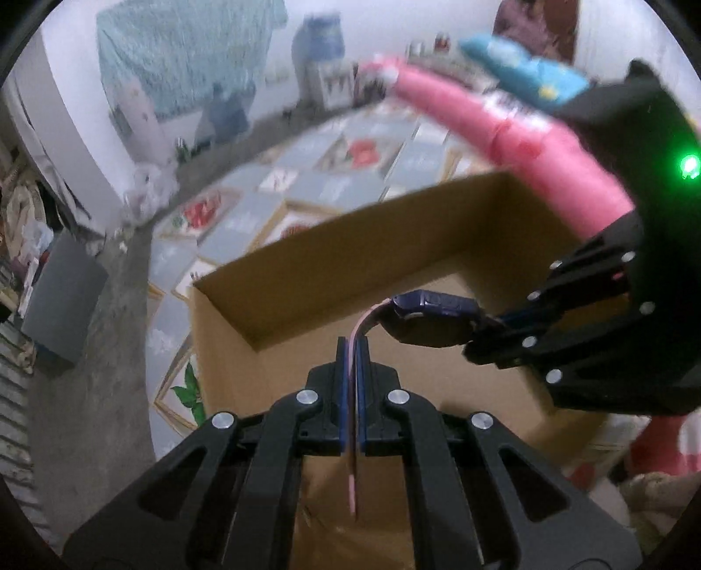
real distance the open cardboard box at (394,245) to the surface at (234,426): 8 inches
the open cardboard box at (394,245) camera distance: 10 inches
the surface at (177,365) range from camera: 10 inches
